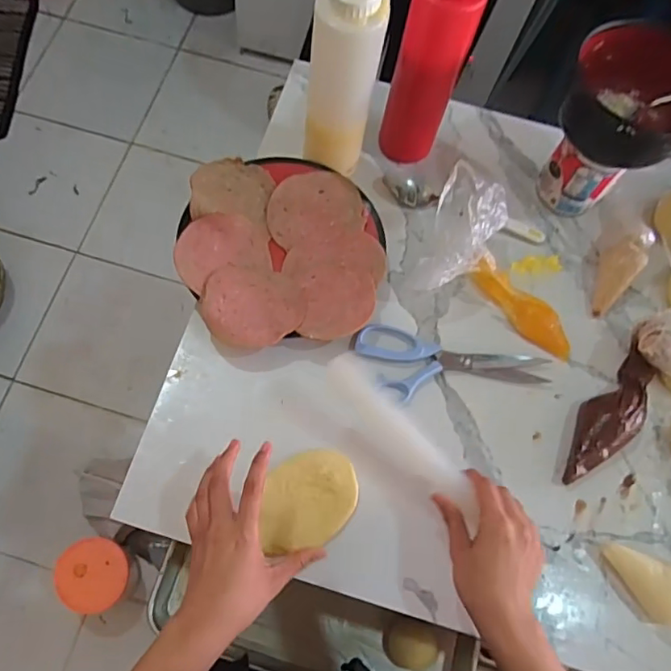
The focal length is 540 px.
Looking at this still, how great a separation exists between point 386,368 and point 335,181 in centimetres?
21.7

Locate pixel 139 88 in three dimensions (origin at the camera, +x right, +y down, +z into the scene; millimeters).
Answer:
(-646, -784, 1828)

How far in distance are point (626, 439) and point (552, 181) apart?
297 mm

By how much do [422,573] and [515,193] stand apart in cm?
45.3

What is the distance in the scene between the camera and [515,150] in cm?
70.6

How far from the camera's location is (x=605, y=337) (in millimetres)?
614

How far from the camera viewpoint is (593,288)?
634mm

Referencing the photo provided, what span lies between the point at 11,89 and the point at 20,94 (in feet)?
0.142

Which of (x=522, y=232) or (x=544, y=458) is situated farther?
(x=522, y=232)

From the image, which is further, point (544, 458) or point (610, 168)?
point (610, 168)

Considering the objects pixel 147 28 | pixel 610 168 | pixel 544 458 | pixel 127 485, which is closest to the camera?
pixel 127 485

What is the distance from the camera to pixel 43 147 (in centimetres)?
166.9

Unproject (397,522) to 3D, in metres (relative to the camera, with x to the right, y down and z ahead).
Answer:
(0.058, 0.180, 0.501)

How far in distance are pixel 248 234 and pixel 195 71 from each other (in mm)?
1514

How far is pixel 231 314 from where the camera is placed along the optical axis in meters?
0.548

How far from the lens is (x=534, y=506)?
524 mm

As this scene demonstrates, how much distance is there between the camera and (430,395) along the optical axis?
56.4 centimetres

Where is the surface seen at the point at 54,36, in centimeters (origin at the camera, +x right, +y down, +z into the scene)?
(-93.2, -96.4, 185.1)

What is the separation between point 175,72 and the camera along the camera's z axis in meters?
1.871

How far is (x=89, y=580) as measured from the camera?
3.440 ft

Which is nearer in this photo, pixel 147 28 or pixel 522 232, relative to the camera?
pixel 522 232

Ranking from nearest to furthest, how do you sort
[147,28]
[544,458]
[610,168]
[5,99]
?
1. [544,458]
2. [610,168]
3. [5,99]
4. [147,28]

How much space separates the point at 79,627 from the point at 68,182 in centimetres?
126.3
